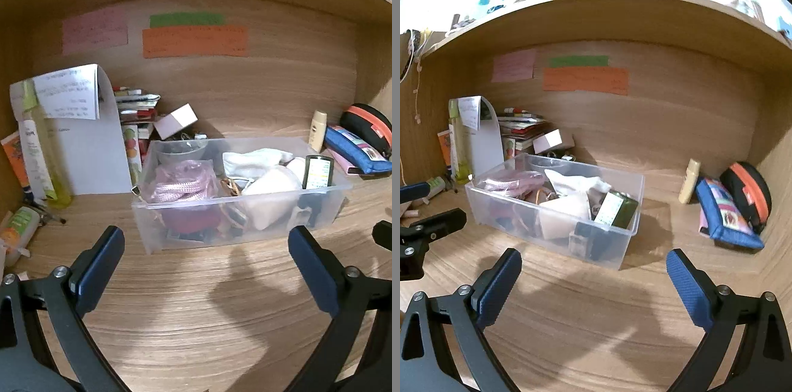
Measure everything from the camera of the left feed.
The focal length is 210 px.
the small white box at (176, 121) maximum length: 7 centimeters
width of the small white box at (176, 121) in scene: 4 centimeters
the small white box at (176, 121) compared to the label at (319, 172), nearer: the label
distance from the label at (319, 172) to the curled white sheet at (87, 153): 34 centimeters
